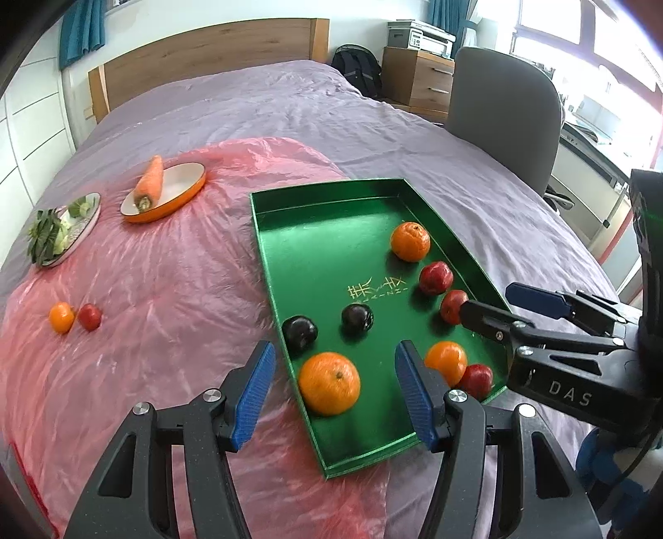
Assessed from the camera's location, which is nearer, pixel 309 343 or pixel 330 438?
pixel 330 438

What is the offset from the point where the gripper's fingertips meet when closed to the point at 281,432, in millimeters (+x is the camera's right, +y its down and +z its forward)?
(-36, 75, 27)

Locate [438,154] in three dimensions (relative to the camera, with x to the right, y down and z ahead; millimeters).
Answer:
(239, -281, 487)

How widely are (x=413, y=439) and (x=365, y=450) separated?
0.118 ft

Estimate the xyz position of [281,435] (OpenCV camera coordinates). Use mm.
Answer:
(-37, 112, 156)

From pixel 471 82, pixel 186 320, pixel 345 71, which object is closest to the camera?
pixel 186 320

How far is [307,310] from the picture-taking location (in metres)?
0.226

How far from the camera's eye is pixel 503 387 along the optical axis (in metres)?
0.160

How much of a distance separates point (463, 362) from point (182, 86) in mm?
1467

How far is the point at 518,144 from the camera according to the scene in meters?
0.471

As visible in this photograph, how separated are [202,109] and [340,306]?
0.934m

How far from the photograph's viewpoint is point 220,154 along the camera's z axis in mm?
392

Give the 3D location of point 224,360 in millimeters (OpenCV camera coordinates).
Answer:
(-88, 66, 187)

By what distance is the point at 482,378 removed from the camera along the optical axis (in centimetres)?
16.9

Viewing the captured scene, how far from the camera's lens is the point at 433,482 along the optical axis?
0.134 m

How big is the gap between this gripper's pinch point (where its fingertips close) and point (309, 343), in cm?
6.9

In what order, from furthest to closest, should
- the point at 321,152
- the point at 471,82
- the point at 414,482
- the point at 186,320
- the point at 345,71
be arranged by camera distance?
the point at 345,71 > the point at 471,82 > the point at 321,152 > the point at 186,320 > the point at 414,482

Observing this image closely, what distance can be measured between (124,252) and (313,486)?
0.350 metres

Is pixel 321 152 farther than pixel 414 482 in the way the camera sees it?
Yes

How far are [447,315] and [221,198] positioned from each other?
315 mm

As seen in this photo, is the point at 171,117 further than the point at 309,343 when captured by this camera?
Yes

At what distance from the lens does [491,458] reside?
14.2cm

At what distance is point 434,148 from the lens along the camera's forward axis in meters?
0.509

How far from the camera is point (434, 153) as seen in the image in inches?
19.28

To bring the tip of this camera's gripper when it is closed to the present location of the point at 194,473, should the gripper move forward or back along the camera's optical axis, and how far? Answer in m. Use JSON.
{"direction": "back", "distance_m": 0.088}

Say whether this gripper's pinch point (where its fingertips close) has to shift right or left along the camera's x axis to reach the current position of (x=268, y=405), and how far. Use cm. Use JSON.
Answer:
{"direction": "left", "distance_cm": 4.7}

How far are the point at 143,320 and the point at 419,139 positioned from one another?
0.665 metres
